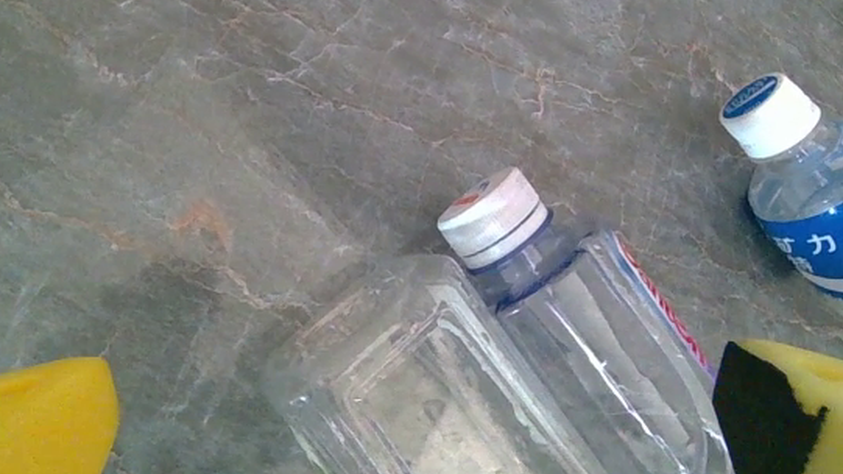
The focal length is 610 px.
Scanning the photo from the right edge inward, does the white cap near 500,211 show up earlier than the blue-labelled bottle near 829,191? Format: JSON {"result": "no"}
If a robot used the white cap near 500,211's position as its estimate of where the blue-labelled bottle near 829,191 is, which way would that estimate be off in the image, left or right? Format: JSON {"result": "left"}
